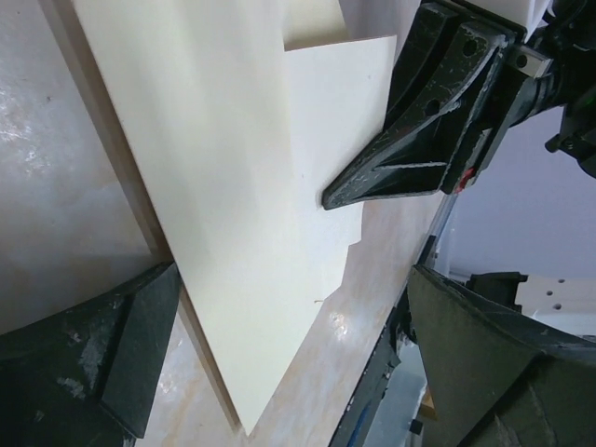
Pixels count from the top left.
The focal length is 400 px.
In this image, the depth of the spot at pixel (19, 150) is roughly 97 millimetres.
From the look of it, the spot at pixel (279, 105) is 190 millimetres from the camera.
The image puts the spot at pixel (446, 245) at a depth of 800 millimetres.
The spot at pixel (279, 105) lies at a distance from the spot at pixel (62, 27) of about 104 millimetres.
